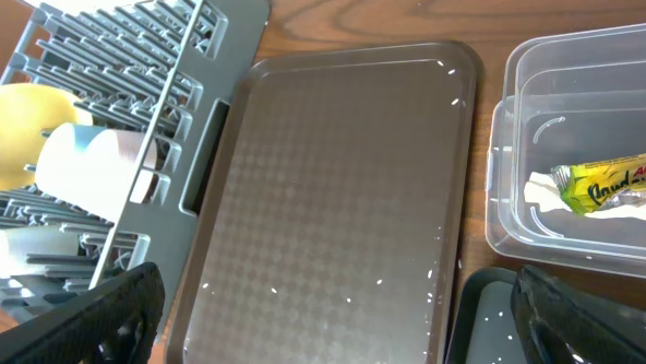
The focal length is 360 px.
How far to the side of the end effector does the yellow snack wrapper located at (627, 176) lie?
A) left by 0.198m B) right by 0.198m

B

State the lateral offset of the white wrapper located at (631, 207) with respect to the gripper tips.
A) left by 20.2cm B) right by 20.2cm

B

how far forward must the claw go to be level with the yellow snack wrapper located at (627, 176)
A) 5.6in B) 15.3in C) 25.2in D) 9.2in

A

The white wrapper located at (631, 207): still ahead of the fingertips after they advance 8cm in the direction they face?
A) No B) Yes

B

